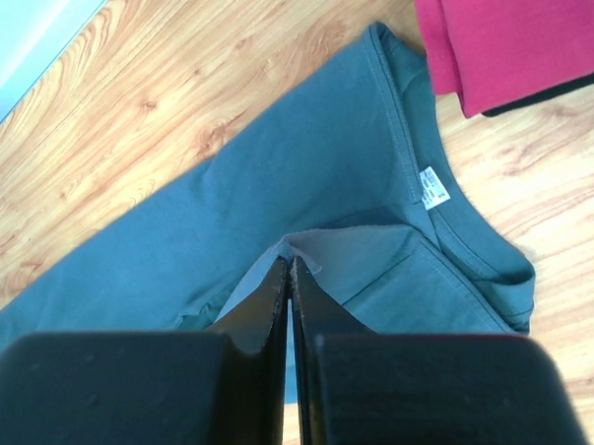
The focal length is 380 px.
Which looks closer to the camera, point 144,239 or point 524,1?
point 524,1

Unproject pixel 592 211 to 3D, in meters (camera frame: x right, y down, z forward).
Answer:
(0.191, -0.007, 0.246)

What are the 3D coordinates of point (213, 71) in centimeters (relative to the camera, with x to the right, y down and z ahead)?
(-6.7, -12.1, 30.1)

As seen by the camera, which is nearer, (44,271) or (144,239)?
(144,239)

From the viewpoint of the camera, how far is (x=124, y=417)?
30 millimetres

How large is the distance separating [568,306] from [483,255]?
0.07 meters

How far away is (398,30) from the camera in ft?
0.83

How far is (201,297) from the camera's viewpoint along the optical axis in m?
0.36

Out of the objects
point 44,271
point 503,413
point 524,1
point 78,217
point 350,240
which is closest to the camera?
point 503,413

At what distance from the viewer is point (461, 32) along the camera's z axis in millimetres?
171

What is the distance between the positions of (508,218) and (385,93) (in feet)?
0.40

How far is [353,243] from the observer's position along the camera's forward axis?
0.25 meters

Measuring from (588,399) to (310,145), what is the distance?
0.28 m

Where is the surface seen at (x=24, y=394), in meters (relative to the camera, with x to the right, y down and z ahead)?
(-0.022, 0.014, 0.031)

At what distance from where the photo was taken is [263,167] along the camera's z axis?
302 mm

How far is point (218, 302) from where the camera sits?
13.90 inches

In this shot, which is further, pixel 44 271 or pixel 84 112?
pixel 44 271

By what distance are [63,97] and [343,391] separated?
1.364 ft

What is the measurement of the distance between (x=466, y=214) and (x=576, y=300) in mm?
97

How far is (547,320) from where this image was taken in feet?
0.90

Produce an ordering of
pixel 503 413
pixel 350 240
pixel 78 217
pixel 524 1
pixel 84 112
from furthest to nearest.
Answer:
pixel 78 217 → pixel 84 112 → pixel 350 240 → pixel 524 1 → pixel 503 413

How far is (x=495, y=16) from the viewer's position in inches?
6.52

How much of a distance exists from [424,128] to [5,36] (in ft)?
1.20
